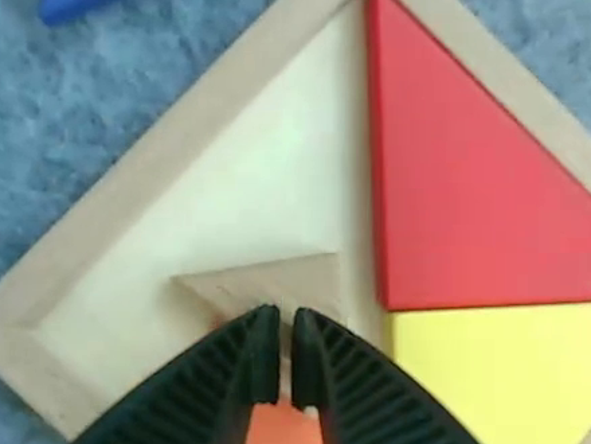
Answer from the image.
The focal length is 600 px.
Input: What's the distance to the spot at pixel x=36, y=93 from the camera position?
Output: 13.0 centimetres
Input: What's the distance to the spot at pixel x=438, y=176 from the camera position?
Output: 12.7 centimetres
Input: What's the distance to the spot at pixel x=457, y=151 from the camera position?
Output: 12.7 centimetres
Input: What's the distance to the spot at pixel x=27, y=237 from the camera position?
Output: 12.9 centimetres
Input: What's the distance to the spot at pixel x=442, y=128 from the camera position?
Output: 12.7 centimetres
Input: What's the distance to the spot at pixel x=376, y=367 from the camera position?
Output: 10.3 centimetres
